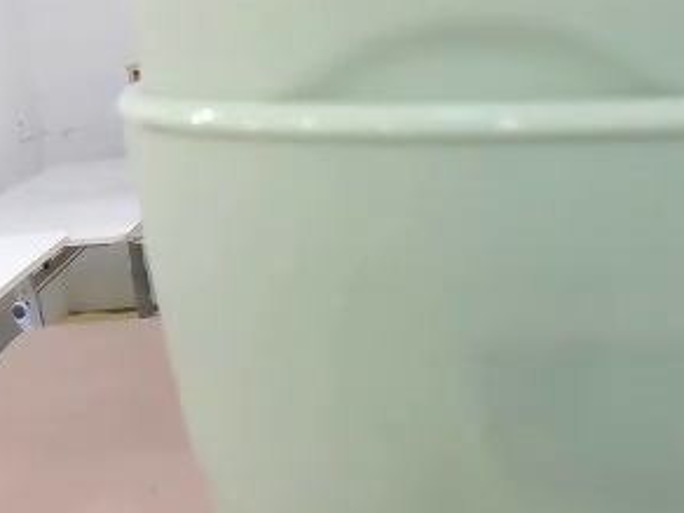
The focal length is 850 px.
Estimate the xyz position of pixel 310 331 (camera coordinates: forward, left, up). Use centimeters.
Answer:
(6.8, 0.3, -0.6)

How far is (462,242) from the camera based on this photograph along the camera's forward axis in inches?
2.40

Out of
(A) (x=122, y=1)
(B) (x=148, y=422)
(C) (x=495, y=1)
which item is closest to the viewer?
(C) (x=495, y=1)

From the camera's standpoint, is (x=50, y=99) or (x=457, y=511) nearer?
(x=457, y=511)

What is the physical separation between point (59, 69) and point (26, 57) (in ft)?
0.482

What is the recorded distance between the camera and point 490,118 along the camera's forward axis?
58 millimetres

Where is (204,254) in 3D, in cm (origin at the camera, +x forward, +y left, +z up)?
(7.2, 1.2, 0.0)

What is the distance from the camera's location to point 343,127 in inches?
2.38

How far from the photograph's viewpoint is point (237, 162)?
0.065m

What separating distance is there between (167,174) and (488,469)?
0.037 m

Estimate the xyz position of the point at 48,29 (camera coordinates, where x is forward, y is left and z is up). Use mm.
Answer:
(3236, 1200, 917)

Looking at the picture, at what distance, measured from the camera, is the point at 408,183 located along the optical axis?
6.0 cm

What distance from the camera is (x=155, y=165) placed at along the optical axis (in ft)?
0.238

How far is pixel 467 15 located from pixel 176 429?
0.711m

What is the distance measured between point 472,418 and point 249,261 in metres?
0.022

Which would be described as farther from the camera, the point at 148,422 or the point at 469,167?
the point at 148,422

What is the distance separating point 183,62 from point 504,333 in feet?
0.111

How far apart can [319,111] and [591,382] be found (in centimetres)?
3.0

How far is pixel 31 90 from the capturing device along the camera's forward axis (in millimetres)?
3280

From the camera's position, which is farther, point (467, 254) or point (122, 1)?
point (122, 1)

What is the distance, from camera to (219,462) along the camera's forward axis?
83 millimetres

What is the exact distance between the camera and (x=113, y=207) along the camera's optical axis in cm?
224.5

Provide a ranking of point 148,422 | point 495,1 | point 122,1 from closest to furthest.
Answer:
1. point 495,1
2. point 148,422
3. point 122,1
